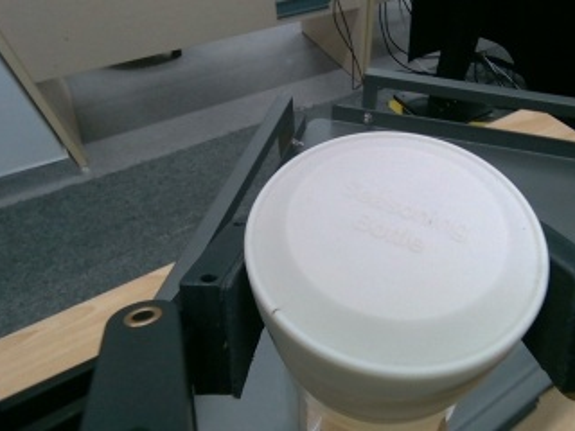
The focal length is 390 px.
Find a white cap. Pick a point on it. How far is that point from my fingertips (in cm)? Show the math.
Where the fingertips would meet: at (374, 241), depth ≈ 11.4 cm
White cap: at (396, 261), depth ≈ 6.5 cm
Ahead = object depth - fingertip depth = 6.5 - 11.4 = -4.9 cm
Right of the fingertips ≈ -0.1 cm
Down from the fingertips ≈ 0.0 cm
Straight-line distance = √(ahead² + right² + down²) = √((-4.9)² + (-0.1)² + 0.0²) = 4.9 cm
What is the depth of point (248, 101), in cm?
189.2
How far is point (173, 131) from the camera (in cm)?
172.6
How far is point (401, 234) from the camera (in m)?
0.068
